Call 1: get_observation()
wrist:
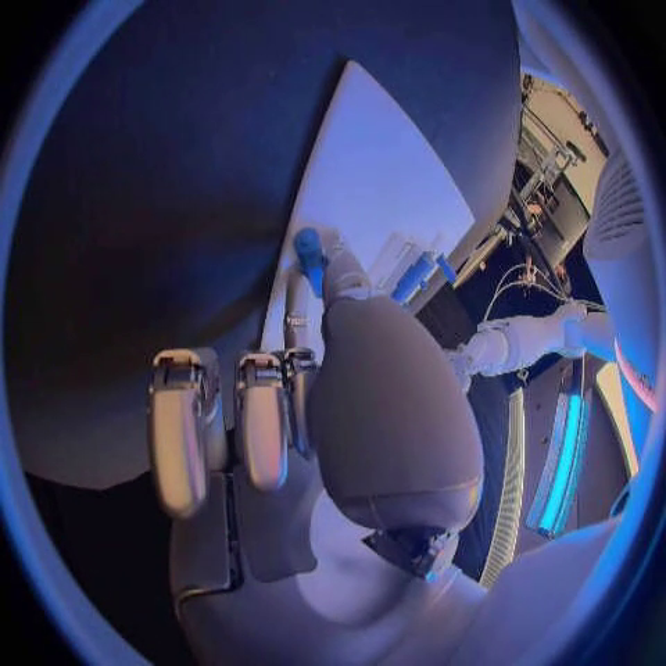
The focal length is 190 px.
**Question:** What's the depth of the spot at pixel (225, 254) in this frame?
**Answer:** Close to 8.3 cm.

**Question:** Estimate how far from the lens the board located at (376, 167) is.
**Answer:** That's 9.2 cm.

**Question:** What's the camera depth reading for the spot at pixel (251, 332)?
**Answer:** The depth is 14.9 cm.

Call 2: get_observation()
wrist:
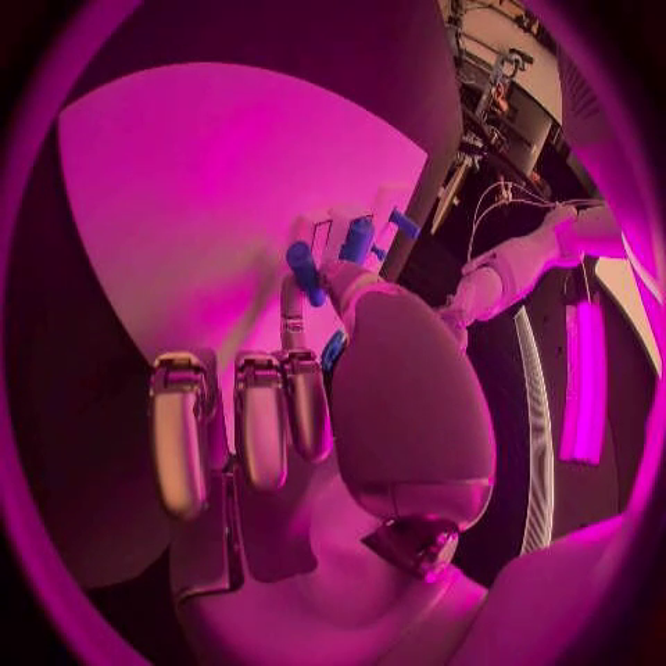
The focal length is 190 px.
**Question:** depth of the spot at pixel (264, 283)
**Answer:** 12.3 cm or so.

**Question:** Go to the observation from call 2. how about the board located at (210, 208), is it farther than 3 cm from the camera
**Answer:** Yes

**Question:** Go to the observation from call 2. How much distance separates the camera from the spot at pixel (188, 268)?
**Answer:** The camera is 7.1 cm from the spot at pixel (188, 268).

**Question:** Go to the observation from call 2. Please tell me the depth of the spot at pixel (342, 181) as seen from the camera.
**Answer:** Approximately 12.6 cm.

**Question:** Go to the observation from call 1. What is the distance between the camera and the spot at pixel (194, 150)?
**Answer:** The spot at pixel (194, 150) sits about 4.3 cm away.

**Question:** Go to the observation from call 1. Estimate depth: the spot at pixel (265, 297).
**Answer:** Estimated at 12.9 cm.

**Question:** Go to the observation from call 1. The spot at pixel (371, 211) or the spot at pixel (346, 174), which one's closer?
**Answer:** It looks like the spot at pixel (346, 174) is nearer.

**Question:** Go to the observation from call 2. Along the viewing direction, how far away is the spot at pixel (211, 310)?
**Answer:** Its depth is about 9.6 cm.

